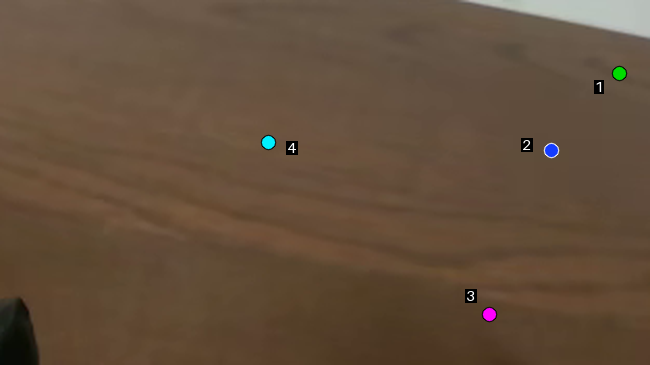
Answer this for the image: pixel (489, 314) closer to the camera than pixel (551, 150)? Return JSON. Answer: {"value": true}
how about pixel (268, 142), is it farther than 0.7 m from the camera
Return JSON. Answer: {"value": false}
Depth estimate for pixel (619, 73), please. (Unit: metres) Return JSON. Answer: {"value_m": 0.534}
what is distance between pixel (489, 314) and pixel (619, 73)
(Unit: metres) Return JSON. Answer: {"value_m": 0.304}
